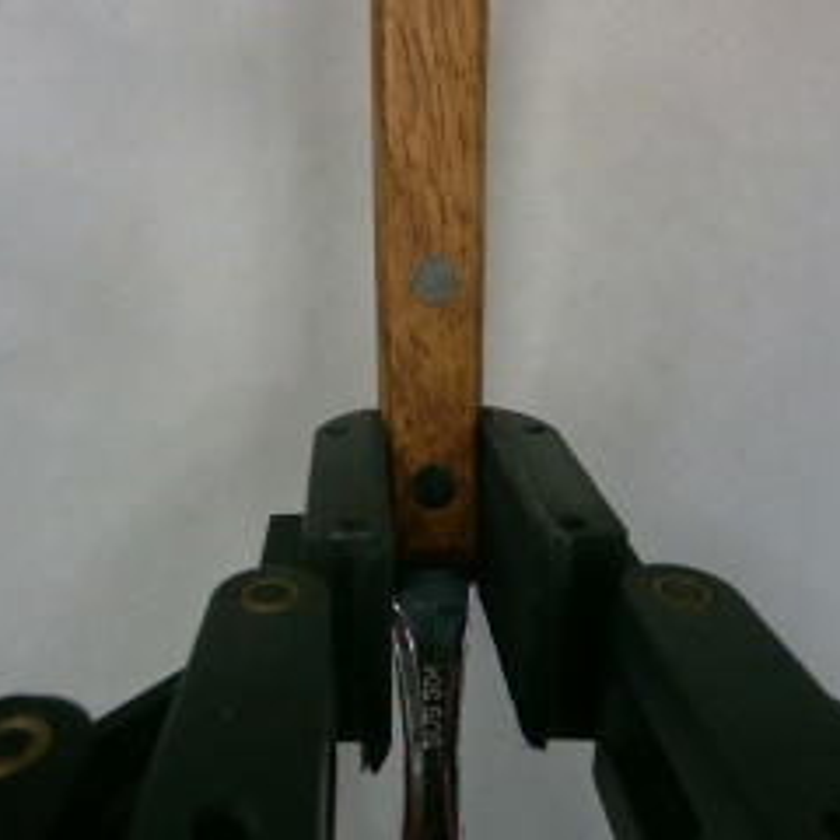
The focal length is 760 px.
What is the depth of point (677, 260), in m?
0.130
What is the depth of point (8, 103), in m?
0.130
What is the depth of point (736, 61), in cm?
13.3
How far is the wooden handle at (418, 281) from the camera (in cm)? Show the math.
Physical size ~ 1.1 cm
Edges: (379, 281), (481, 281)
Size in the image = 481 - 379 = 102 px
Depth = focal length * physical size / size in the image = 760 * 1.1 / 102 = 8.2 cm
